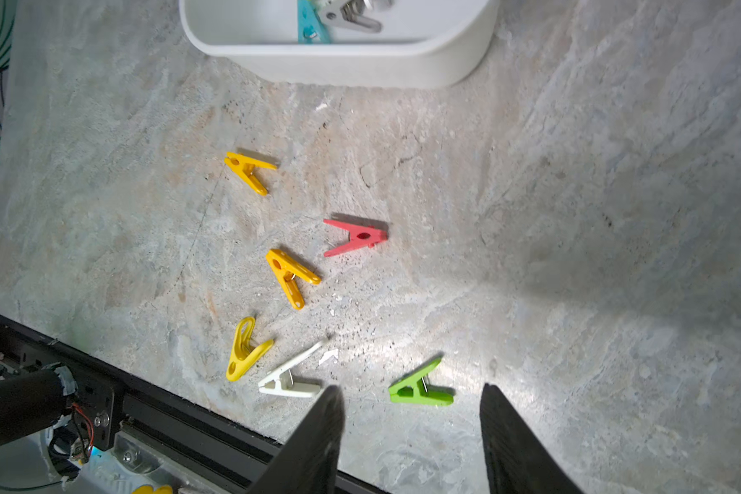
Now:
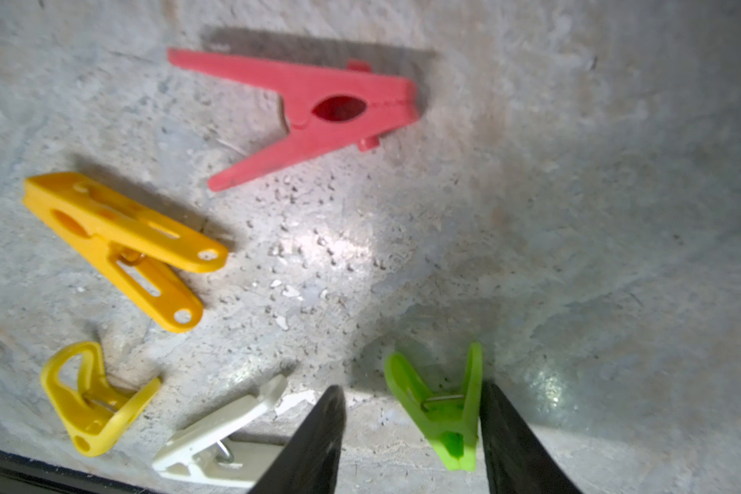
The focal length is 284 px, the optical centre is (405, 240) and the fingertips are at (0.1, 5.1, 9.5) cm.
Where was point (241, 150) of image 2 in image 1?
[334, 245]
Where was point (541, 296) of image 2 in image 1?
[426, 303]
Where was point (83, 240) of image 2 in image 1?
[278, 270]
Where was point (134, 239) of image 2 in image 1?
[295, 270]
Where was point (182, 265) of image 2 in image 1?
[306, 282]
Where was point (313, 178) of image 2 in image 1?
[354, 255]
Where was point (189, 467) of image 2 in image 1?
[276, 382]
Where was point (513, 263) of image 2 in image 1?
[415, 289]
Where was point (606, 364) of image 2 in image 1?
[452, 336]
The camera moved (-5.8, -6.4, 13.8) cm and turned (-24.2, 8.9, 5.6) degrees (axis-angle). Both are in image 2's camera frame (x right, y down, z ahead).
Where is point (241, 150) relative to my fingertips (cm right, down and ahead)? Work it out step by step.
Match in image 1: (334, 245)
Lens distortion: small, but non-square pixels can throw off triangulation
Estimated depth ≈ 7.9 cm
Right of the camera = (x − centre x) × depth / focal length = (241 − 405) × 7.9 / 284 = -4.6 cm
Down from the camera = (y − centre y) × depth / focal length = (150 − 240) × 7.9 / 284 = -2.5 cm
From the fingertips = (right, down, depth) − fingertips = (-4.6, -2.5, 7.9) − (0.1, 5.1, 9.5) = (-4.7, -7.6, -1.6) cm
If I closed now, would that point be between the fingertips? no
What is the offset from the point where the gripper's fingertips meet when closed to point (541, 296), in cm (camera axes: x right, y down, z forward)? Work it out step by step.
Match in image 1: (426, 303)
Lens distortion: small
Without the rotation = (426, 303) rotated by (24.2, -8.9, -5.6) degrees = (381, 181)
Disparity in x = 381 − 541 = -160 px
Pixels from centre = 381 − 405 = -24 px
Depth = (focal length × move right − pixels from centre × move ahead) / disparity = (284 × (-5.8) − (-24) × 13.8) / (-160) = (-1647.2 − (-331.2)) / (-160) = -1316 / (-160) = 8.2 cm
Right of the camera = (x − centre x) × depth / focal length = (541 − 405) × 8.2 / 284 = 3.9 cm
Down from the camera = (y − centre y) × depth / focal length = (296 − 240) × 8.2 / 284 = 1.6 cm
From the fingertips = (right, down, depth) − fingertips = (3.9, 1.6, 8.2) − (0.1, 5.1, 9.5) = (3.8, -3.5, -1.3) cm
If I closed now, would that point be between the fingertips? no
